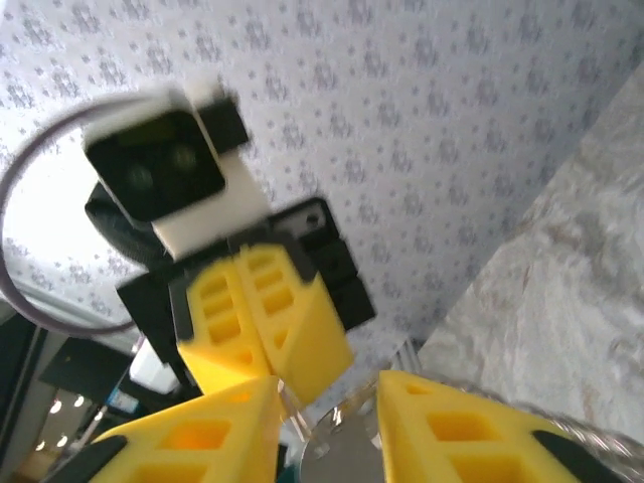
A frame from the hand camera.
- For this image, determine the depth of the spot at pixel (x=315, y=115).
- 70 cm
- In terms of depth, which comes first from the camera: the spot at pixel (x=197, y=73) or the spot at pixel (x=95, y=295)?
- The spot at pixel (x=197, y=73)
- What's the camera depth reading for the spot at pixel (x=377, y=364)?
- 89 cm
